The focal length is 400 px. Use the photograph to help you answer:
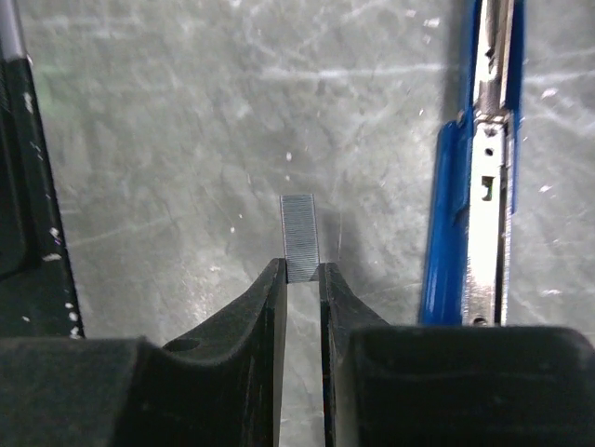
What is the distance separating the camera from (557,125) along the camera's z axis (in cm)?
18.4

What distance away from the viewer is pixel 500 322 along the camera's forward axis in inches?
5.72

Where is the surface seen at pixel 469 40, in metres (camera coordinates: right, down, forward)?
(0.077, -0.082, 0.176)

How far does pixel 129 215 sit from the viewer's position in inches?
7.97

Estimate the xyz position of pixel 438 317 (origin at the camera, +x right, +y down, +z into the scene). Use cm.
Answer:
(6.1, 4.0, 17.1)

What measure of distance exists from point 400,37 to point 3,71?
21.2cm

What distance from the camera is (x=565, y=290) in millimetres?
169

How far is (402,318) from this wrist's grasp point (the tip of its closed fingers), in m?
0.056

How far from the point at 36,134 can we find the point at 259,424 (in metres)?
0.206

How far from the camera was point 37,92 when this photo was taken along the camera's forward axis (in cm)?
22.3

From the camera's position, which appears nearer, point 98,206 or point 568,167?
point 568,167

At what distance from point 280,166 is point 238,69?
0.058m

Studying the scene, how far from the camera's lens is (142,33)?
22.2 centimetres

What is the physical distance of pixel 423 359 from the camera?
3.2cm

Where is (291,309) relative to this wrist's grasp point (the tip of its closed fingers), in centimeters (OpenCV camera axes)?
(-0.6, 2.1, 3.4)

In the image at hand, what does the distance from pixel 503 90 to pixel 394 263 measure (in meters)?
0.087

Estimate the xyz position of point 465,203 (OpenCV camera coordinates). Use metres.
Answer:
(0.067, -0.008, 0.158)

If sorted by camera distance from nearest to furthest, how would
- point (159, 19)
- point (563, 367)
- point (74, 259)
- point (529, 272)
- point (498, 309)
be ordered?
1. point (563, 367)
2. point (498, 309)
3. point (529, 272)
4. point (74, 259)
5. point (159, 19)

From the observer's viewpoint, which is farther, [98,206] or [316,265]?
[98,206]

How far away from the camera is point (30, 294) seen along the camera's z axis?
199 mm

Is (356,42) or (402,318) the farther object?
(356,42)

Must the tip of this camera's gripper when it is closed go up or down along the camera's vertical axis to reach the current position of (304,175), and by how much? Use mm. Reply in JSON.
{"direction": "up", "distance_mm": 41}

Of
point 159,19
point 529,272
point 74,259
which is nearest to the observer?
point 529,272

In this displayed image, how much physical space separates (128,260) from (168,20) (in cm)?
13.1

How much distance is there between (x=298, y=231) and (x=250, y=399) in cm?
8.8

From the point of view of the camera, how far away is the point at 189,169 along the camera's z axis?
7.99 inches

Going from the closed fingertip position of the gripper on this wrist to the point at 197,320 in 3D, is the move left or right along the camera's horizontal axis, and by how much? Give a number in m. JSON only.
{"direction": "left", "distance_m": 0.049}
